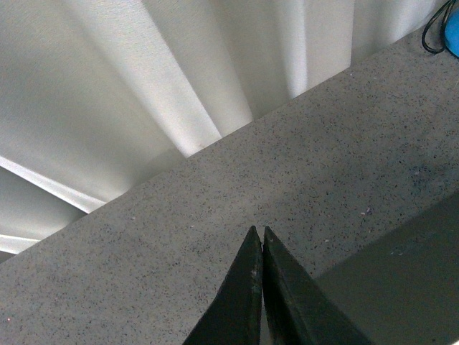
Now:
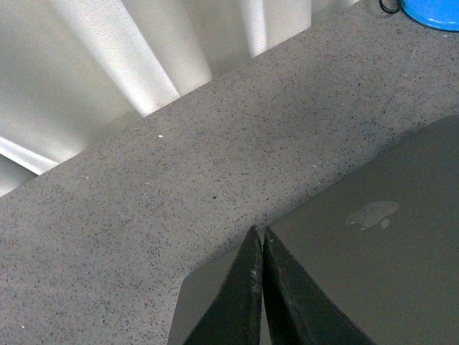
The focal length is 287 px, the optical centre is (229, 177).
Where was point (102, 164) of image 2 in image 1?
[147, 204]
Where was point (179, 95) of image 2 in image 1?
[221, 136]
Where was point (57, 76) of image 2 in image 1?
[109, 124]
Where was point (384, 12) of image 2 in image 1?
[426, 51]
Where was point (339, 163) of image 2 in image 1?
[389, 211]
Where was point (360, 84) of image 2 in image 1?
[406, 127]
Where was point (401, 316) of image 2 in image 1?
out of view
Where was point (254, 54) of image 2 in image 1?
[294, 95]
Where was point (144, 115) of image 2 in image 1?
[187, 156]
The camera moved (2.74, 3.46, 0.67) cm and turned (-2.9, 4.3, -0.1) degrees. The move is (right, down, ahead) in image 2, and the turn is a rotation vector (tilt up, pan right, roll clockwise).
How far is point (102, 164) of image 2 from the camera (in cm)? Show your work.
Same point in image 1: (147, 204)
Lens distortion: small
Without the rotation = (147, 204) rotated by (2.9, -4.3, 0.1) degrees = (123, 190)
Shift in y = 190 - 164 = 26 px
Pixels from centre = 190 - 177 = 13 px
Depth = (focal length * move down - pixels from centre * move ahead) / shift = (287 * 3.46 - 13 * 0.67) / 26 = (993.02 - 8.71) / 26 = 984.31 / 26 = 37.9 cm
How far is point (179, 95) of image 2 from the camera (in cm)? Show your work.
Same point in image 1: (221, 136)
Lens distortion: small
Without the rotation = (221, 136) rotated by (2.9, -4.3, 0.1) degrees = (199, 121)
Shift in y = 121 - 95 = 26 px
Pixels from centre = 121 - 177 = -56 px
Depth = (focal length * move down - pixels from centre * move ahead) / shift = (287 * 3.46 - (-56) * 0.67) / 26 = (993.02 - (-37.52)) / 26 = 1030.54 / 26 = 39.6 cm
